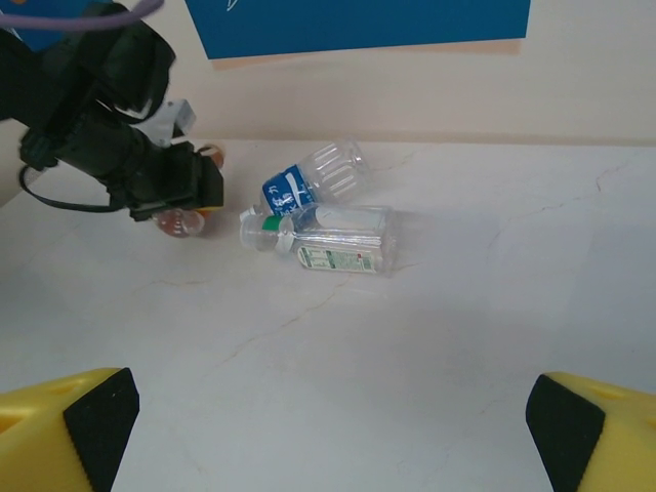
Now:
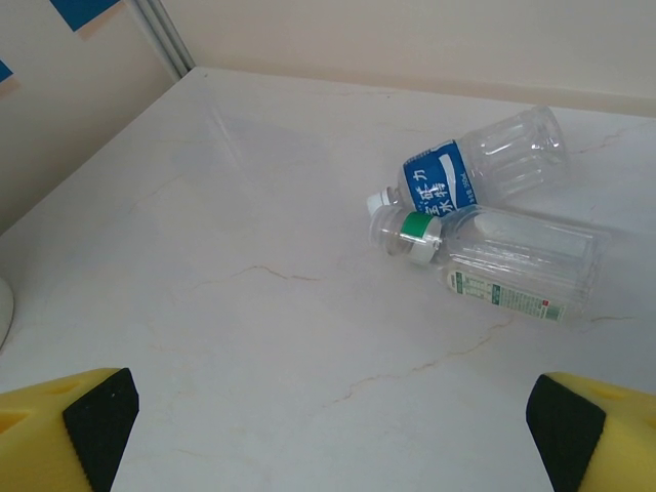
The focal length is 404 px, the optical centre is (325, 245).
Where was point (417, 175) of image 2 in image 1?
[271, 190]
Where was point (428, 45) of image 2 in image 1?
[279, 106]
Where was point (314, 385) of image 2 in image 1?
[207, 354]
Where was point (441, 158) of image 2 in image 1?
[286, 176]
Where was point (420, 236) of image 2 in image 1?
[276, 229]
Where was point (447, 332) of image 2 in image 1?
[304, 296]
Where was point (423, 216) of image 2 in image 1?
[278, 217]
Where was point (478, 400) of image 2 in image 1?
[327, 334]
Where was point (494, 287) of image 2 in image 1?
[327, 253]
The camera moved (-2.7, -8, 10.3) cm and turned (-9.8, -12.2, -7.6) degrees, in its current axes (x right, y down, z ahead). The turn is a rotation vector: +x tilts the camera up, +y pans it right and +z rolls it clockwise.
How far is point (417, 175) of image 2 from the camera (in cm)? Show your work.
Same point in image 1: (271, 190)
Lens distortion: small
With the camera's turn undone = (271, 190) rotated by (9.8, 12.2, 7.6) degrees = (370, 116)
Parallax in y = 116 − 175 = -59 px
Pixels from centre = 116 − 245 = -129 px
Depth = (focal length × move down − pixels from centre × move ahead) ÷ parallax = (404 × (-8) − (-129) × 10.3) ÷ (-59) = (-3232 − (-1328.7)) ÷ (-59) = -1903.3 ÷ (-59) = 32.3 cm
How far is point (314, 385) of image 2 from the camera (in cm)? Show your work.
Same point in image 1: (207, 354)
Lens distortion: small
With the camera's turn undone = (207, 354) rotated by (9.8, 12.2, 7.6) degrees = (290, 270)
Parallax in y = 270 − 385 = -115 px
Pixels from centre = 270 − 245 = 25 px
Depth = (focal length × move down − pixels from centre × move ahead) ÷ parallax = (404 × (-8) − 25 × 10.3) ÷ (-115) = (-3232 − 257.5) ÷ (-115) = -3489.5 ÷ (-115) = 30.3 cm
